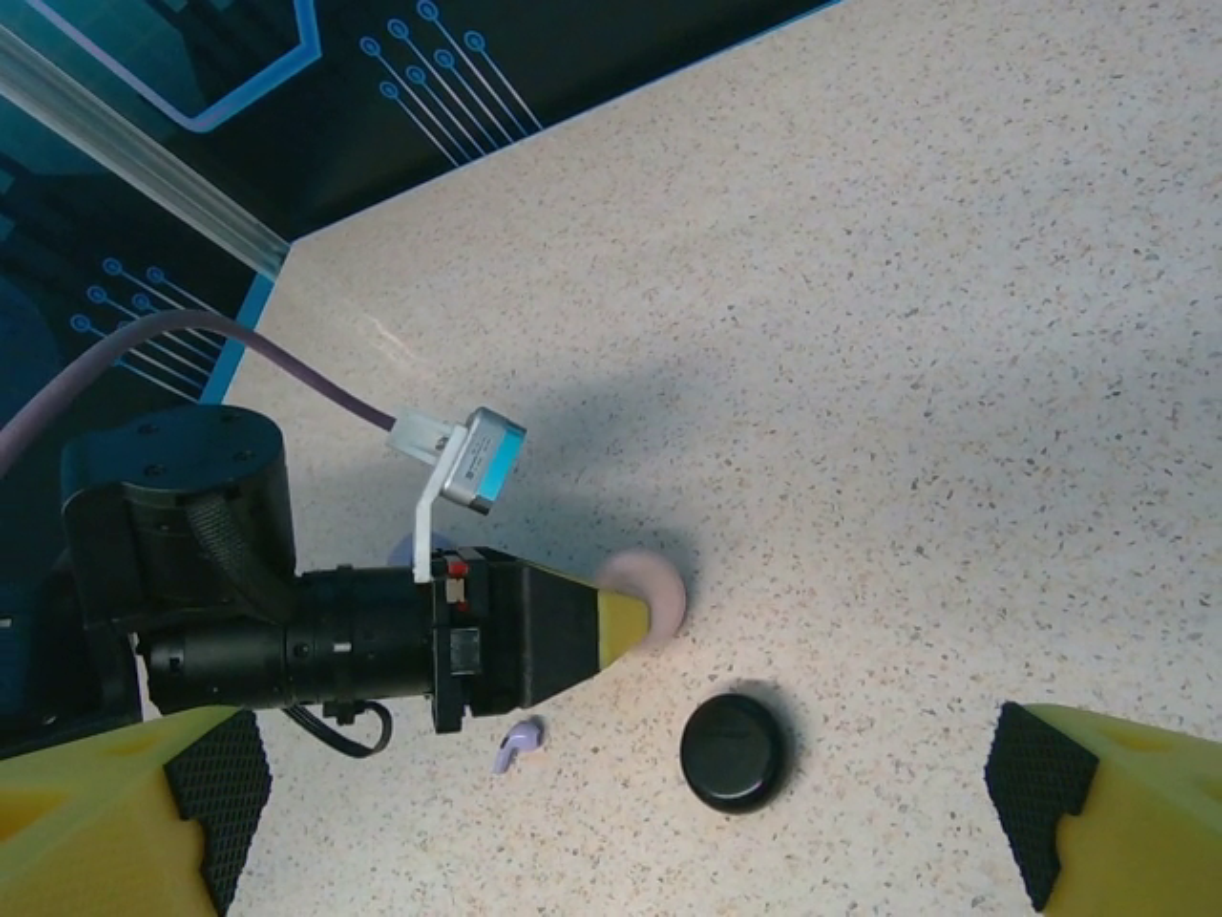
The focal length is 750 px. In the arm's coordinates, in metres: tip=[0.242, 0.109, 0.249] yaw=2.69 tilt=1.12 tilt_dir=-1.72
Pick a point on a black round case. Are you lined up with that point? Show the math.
Black round case: pixel (736, 751)
Going straight down, the gripper lands at: (981, 870)
Offset right in the image ≈ -0.082 m
Offset up in the image ≈ 0.047 m
Image right, in the arm's axes = (cos(yaw), sin(yaw)) = (cos(2.69), sin(2.69)) = (-0.900, 0.436)
Image up, in the arm's axes = (-sin(yaw), cos(yaw)) = (-0.436, -0.900)
Move = offset right × image right + offset up × image up = -0.082 × (-0.900, 0.436) + 0.047 × (-0.436, -0.900) = (0.053, -0.078) m
Goal = tip + move = (0.242, 0.109) + (0.053, -0.078) = (0.295, 0.031) m
Length of the move = √(0.053² + (-0.078)²) = 0.094 m
Lined up (within 0.02 m)? 0.094 ≥ 0.02, so no
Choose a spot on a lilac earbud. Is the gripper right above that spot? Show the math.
Lilac earbud: pixel (518, 738)
Going straight down, the gripper lands at: (981, 870)
Offset right in the image ≈ -0.204 m
Offset up in the image ≈ 0.070 m
Image right, in the arm's axes = (cos(yaw), sin(yaw)) = (cos(2.69), sin(2.69)) = (-0.900, 0.436)
Image up, in the arm's axes = (-sin(yaw), cos(yaw)) = (-0.436, -0.900)
Move = offset right × image right + offset up × image up = -0.204 × (-0.900, 0.436) + 0.070 × (-0.436, -0.900) = (0.153, -0.152) m
Goal = tip + move = (0.242, 0.109) + (0.153, -0.152) = (0.395, -0.043) m
Length of the move = √(0.153² + (-0.152)²) = 0.216 m
Lined up (within 0.02 m)? 0.216 ≥ 0.02, so no
